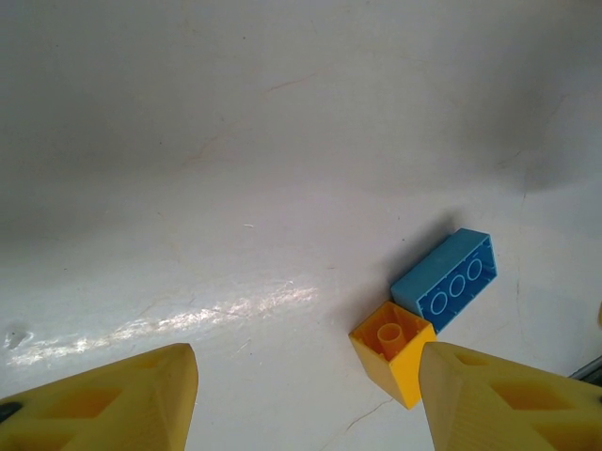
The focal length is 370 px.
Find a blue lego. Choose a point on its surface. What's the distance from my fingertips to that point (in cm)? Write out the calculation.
Where the fingertips would meet: at (307, 362), depth ≈ 9.4 cm
Blue lego: at (454, 272), depth ≈ 20.4 cm
Ahead = object depth - fingertip depth = 20.4 - 9.4 = 11.0 cm
Right of the fingertips ≈ 8.3 cm
Down from the fingertips ≈ -0.8 cm
Total distance = √(ahead² + right² + down²) = √(11.0² + 8.3² + (-0.8)²) = 13.8 cm
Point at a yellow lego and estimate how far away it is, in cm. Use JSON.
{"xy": [389, 340], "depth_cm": 19.1}
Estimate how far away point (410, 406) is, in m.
0.19
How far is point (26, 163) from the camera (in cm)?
11.4
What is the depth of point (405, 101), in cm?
18.8
